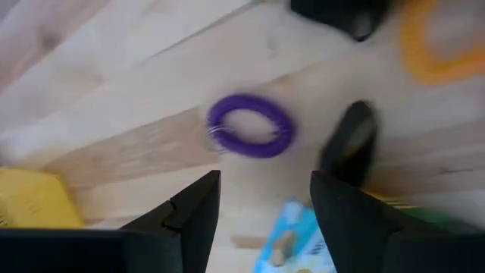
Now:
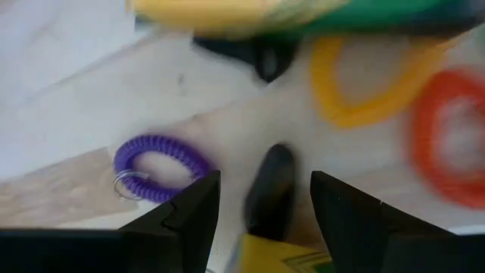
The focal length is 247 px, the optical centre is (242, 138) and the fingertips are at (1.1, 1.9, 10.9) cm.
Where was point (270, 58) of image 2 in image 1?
[362, 19]
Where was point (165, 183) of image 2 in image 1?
[250, 138]
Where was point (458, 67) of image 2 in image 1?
out of view
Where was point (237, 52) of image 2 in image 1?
[331, 15]
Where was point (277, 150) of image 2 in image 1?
[356, 107]
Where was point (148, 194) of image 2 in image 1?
[234, 146]
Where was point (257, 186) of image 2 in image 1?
[336, 138]
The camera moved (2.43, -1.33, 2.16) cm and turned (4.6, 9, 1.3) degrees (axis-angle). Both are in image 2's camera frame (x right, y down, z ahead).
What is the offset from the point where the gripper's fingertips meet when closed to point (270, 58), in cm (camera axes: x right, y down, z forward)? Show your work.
Same point in image 1: (362, 19)
Lens distortion: small
With the camera's turn undone = (362, 19) rotated by (-4.6, -9, -1.3) degrees = (312, 47)
Disparity in x = 312 - 270 = 42 px
Pixels from centre = 312 - 242 = 70 px
Depth = (focal length * move right - pixels from centre * move ahead) / disparity = (247 * 2.43 - 70 * 2.16) / 42 = (600.21 - 151.2) / 42 = 449.01 / 42 = 10.7 cm
Right of the camera = (x - centre x) * depth / focal length = (270 - 242) * 10.7 / 247 = 1.2 cm
Down from the camera = (y - centre y) * depth / focal length = (58 - 138) * 10.7 / 247 = -3.5 cm
Offset = (right, down, depth) - fingertips = (1.2, -3.5, 10.7) - (1.1, 1.9, 10.9) = (0.1, -5.4, -0.2) cm
Is that point where the fingertips would close? no
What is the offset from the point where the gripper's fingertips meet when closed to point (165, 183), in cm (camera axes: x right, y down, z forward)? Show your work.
Same point in image 1: (250, 138)
Lens distortion: small
With the camera's turn undone = (250, 138) rotated by (-4.6, -9, -1.3) degrees = (211, 158)
Disparity in x = 211 - 165 = 46 px
Pixels from centre = 211 - 242 = -31 px
Depth = (focal length * move right - pixels from centre * move ahead) / disparity = (247 * 2.43 - (-31) * 2.16) / 46 = (600.21 - (-66.96)) / 46 = 667.17 / 46 = 14.5 cm
Right of the camera = (x - centre x) * depth / focal length = (165 - 242) * 14.5 / 247 = -4.5 cm
Down from the camera = (y - centre y) * depth / focal length = (183 - 138) * 14.5 / 247 = 2.6 cm
Offset = (right, down, depth) - fingertips = (-4.5, 2.6, 14.5) - (1.1, 1.9, 10.9) = (-5.6, 0.7, 3.6) cm
Is that point where the fingertips would close? no
